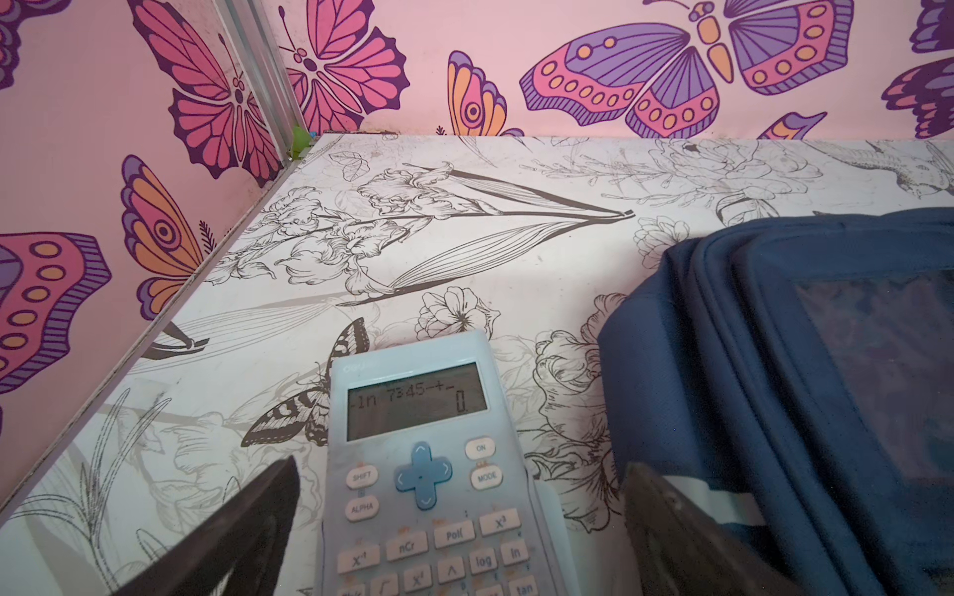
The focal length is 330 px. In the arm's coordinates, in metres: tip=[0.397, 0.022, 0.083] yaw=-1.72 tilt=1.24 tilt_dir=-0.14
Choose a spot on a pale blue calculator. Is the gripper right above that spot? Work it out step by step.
Pale blue calculator: at (429, 464)
Spot straight below the gripper: (460, 515)
Error right in the picture ≈ -0.012 m
Error up in the picture ≈ 0.016 m
Picture right, in the arm's axes = (cos(yaw), sin(yaw)) = (cos(-1.72), sin(-1.72)) = (-0.149, -0.989)
Picture up, in the arm's axes = (-sin(yaw), cos(yaw)) = (0.989, -0.149)
Move = error right · picture right + error up · picture up = -0.012 · (-0.149, -0.989) + 0.016 · (0.989, -0.149) = (0.018, 0.009) m
Goal = tip + move = (0.397, 0.022) + (0.018, 0.009) = (0.415, 0.031) m
Distance to move = √(0.018² + 0.009²) = 0.02012 m
Lined up (within 0.02 m)? 0.02012 ≥ 0.02, so no
